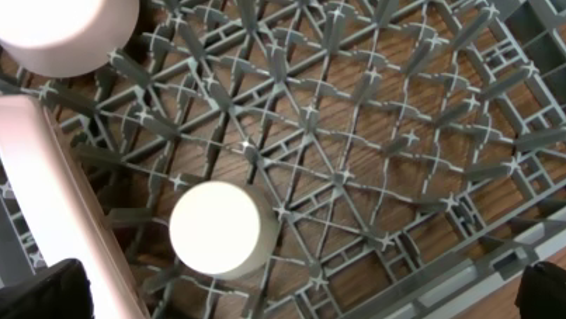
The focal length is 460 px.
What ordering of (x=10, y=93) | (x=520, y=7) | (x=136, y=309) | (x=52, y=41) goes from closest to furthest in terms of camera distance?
(x=136, y=309) → (x=52, y=41) → (x=520, y=7) → (x=10, y=93)

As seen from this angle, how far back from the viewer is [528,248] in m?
0.31

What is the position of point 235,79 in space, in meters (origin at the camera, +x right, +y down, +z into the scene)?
(-0.043, -0.073, 0.409)

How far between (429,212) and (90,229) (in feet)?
0.89

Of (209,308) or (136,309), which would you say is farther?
(209,308)

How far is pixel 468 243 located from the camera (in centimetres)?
38.3

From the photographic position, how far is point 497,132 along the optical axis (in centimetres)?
38.2

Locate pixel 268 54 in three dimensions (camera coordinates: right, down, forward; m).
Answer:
(-0.012, -0.090, 0.383)

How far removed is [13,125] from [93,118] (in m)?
0.17

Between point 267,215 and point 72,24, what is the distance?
19.9 centimetres

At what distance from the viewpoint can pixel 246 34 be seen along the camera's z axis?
40.8 cm

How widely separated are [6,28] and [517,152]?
42.3cm

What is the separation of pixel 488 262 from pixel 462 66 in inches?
6.94

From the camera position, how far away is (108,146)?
1.341 feet

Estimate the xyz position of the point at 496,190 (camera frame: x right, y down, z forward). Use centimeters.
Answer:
(18.9, 2.7, 39.6)

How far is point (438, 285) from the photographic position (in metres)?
0.34

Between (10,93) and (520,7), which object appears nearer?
(520,7)

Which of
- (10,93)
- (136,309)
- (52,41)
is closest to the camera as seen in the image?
(136,309)

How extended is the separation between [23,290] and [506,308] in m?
0.41

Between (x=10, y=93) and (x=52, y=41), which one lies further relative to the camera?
(x=10, y=93)

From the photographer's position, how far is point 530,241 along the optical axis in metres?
0.33

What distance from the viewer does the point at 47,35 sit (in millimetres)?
332

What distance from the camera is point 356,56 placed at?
408 mm
